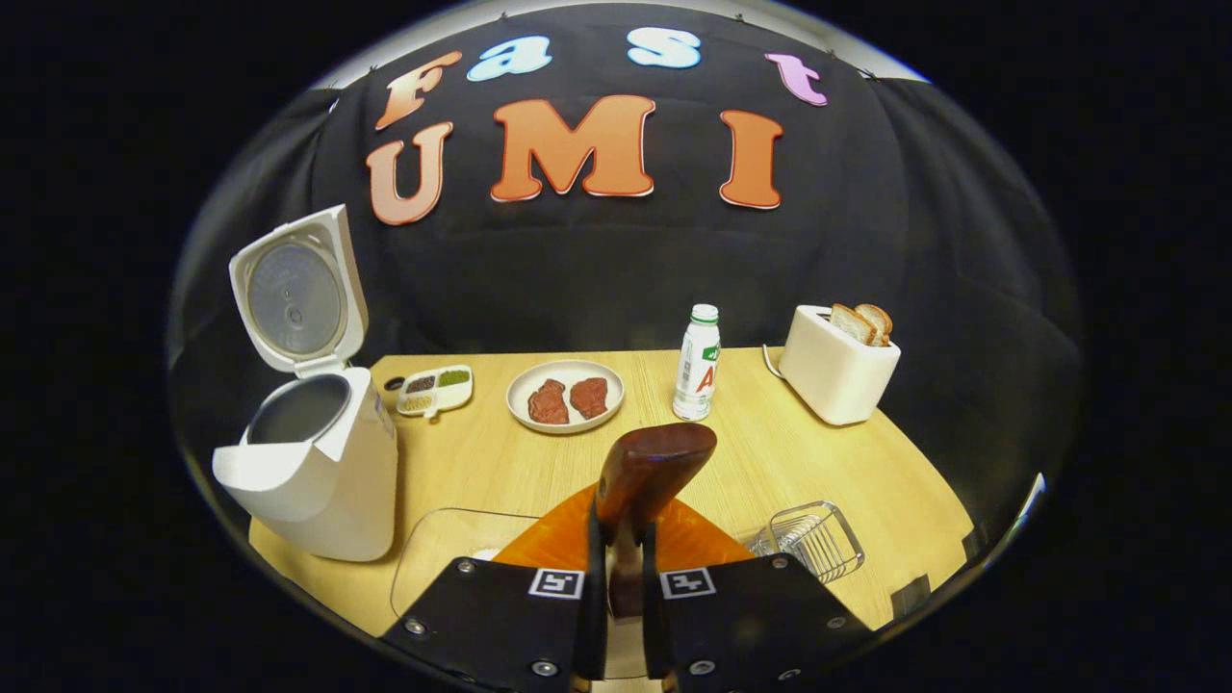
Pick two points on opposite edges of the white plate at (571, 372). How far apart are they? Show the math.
Actual span ≈ 20.5 cm
Opposite edges: (506, 397), (623, 397)
Span in the image = 623 - 506 = 117 px
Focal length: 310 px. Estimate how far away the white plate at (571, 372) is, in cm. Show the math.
Distance = focal length * actual span / span in the image = 310 * 20.5 / 117 = 54.3 cm
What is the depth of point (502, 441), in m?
0.43
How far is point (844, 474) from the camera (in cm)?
31.8
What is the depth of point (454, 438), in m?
0.43
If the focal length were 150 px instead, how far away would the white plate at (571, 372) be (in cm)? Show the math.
Distance = focal length * actual span / span in the image = 150 * 20.5 / 117 = 26.3 cm
